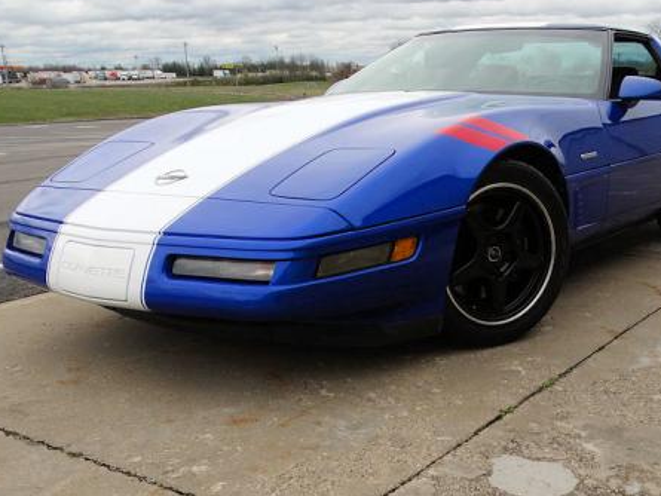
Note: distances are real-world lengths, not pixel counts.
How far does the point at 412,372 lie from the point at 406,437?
0.50 metres

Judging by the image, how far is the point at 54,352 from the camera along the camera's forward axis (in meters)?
3.22

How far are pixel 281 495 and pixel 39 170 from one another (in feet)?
29.3

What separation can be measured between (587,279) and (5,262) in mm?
2529

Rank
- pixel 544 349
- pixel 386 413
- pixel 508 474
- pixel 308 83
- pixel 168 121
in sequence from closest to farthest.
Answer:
1. pixel 508 474
2. pixel 386 413
3. pixel 544 349
4. pixel 168 121
5. pixel 308 83

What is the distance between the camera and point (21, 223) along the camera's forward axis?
307 centimetres

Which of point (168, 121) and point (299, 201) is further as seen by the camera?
point (168, 121)

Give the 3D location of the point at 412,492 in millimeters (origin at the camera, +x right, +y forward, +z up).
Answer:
(200, 2061, -594)

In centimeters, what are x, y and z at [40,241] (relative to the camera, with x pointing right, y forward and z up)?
(-96, 295, 2)

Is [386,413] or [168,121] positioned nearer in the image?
[386,413]

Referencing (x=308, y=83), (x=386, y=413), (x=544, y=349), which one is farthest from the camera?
(x=308, y=83)

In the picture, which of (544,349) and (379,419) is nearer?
(379,419)

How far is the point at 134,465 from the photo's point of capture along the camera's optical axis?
89.6 inches

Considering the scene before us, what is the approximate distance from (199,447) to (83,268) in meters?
0.74

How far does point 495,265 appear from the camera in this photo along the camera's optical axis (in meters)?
3.06

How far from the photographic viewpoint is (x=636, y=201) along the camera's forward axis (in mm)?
3870

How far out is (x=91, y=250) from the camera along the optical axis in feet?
8.98

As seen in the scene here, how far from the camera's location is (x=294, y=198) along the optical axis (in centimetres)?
260

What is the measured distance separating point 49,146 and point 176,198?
41.6 feet

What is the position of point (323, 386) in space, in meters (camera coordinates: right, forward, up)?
(-0.02, 2.75, -0.45)

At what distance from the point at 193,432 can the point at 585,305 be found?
73.2 inches

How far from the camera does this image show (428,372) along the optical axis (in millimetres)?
2834

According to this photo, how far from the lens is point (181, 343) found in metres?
3.22
